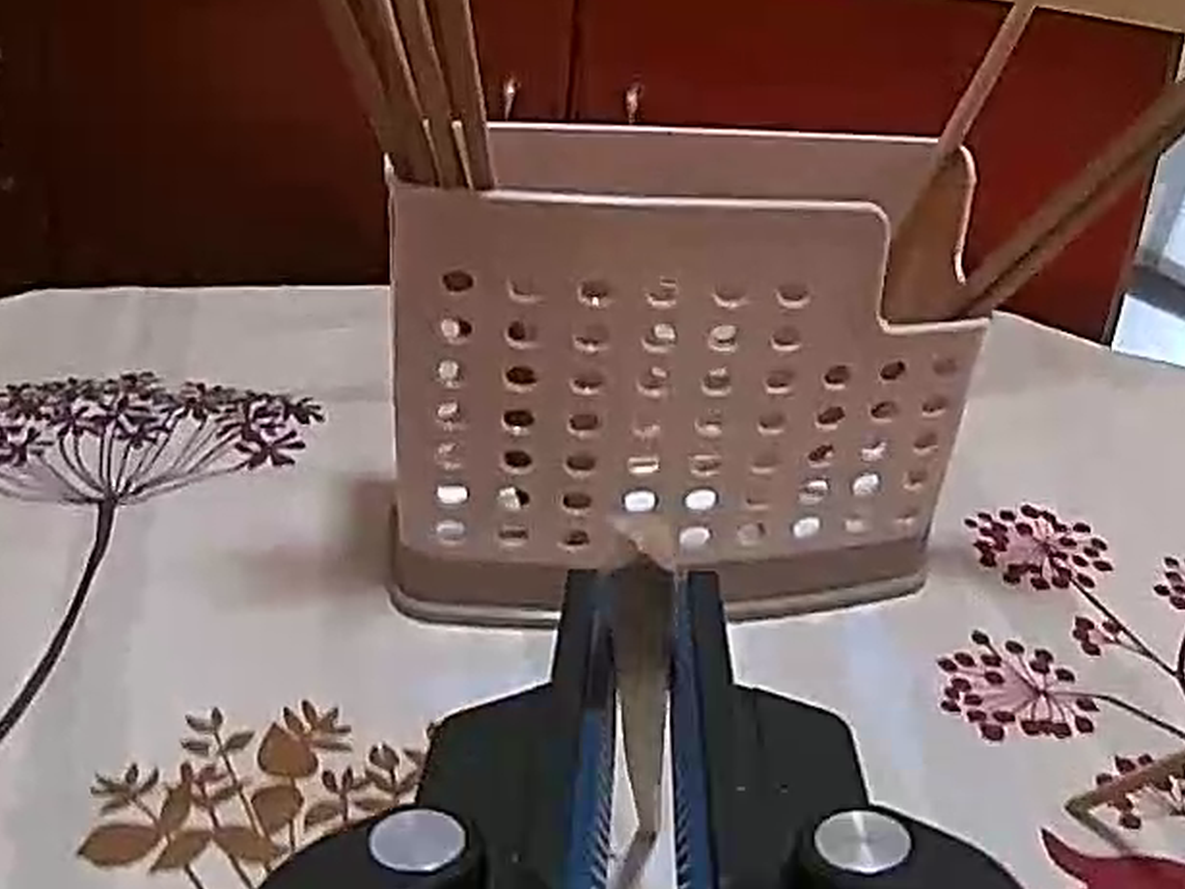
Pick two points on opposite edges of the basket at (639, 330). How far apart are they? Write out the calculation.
Physical span: about 17.6 cm
Edge pixels: (394, 374), (971, 374)
Span in the image = 971 - 394 = 577 px
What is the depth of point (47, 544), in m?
0.371
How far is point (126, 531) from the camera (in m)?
0.385
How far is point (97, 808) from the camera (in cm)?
27.6
